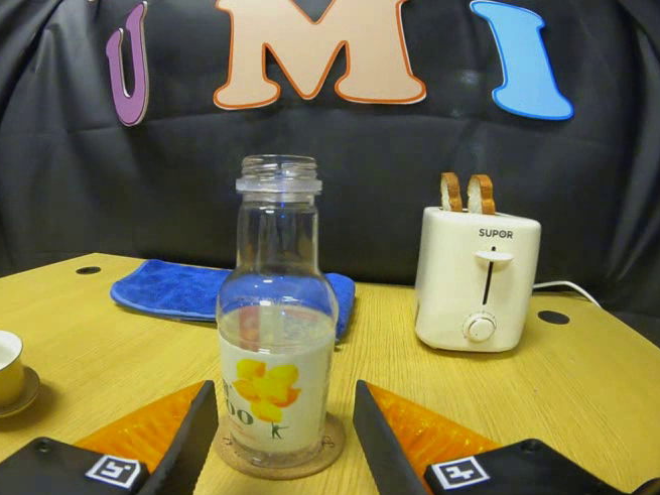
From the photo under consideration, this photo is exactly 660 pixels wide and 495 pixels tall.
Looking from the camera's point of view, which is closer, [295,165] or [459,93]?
[295,165]

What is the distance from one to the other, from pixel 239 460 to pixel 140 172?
66.5cm

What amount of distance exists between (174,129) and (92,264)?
0.41 m

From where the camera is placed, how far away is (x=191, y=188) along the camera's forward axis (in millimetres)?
582

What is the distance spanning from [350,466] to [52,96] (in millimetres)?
1155

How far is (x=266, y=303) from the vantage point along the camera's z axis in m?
0.13

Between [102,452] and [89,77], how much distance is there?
0.95 m

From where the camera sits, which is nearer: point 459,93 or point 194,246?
point 459,93

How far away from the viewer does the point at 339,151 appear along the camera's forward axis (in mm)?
507

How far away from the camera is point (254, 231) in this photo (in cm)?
13.2

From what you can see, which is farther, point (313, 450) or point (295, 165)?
point (313, 450)

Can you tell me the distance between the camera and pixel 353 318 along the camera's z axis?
1.391 ft

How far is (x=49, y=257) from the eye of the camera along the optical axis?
700 mm

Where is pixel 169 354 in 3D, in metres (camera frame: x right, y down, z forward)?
(-0.164, 0.127, 0.285)

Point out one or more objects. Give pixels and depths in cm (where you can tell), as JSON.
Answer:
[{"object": "white toaster", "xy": [477, 282], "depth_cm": 29.2}, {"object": "clear water bottle", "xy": [275, 353]}, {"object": "folded blue towel", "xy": [182, 290], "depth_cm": 40.8}, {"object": "wooden table", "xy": [555, 403]}, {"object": "round coaster", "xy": [281, 466], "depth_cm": 14.9}]

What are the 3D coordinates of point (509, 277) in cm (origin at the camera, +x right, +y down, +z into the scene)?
(17.9, 3.3, 28.0)

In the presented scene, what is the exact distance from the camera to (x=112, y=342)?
287mm

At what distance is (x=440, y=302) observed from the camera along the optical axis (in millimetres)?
313
